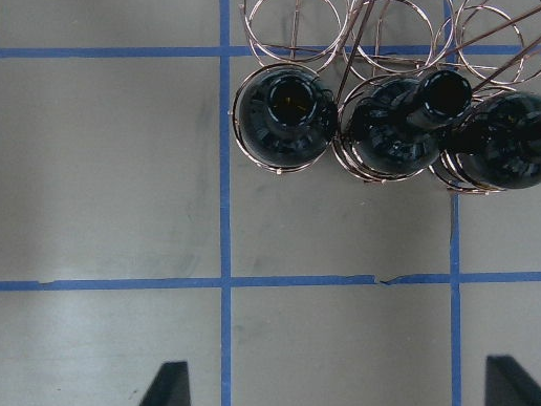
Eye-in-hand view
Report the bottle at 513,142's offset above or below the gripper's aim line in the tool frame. 7.5 centimeters up
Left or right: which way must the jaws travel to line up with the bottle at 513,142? right
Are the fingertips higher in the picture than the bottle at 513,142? no
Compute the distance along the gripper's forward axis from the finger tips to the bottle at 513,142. 17.6 centimeters
